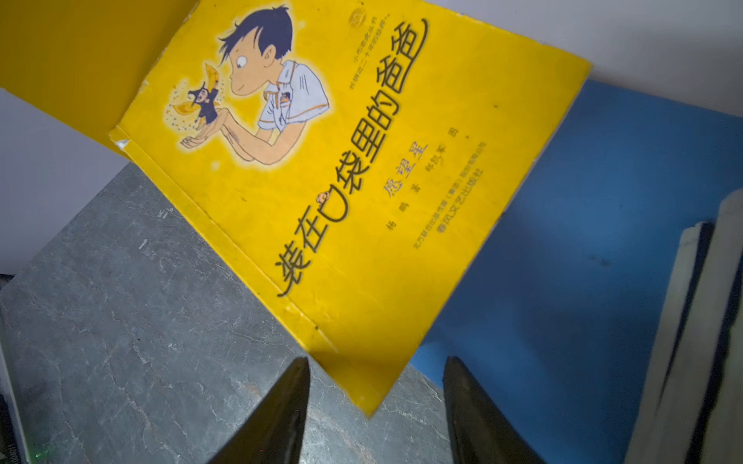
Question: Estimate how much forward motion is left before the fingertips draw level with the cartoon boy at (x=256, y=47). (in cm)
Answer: 9.9 cm

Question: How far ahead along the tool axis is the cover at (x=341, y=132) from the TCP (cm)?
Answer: 5.4 cm

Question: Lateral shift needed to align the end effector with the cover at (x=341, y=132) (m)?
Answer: left 0.015 m

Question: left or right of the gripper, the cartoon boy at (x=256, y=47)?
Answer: left

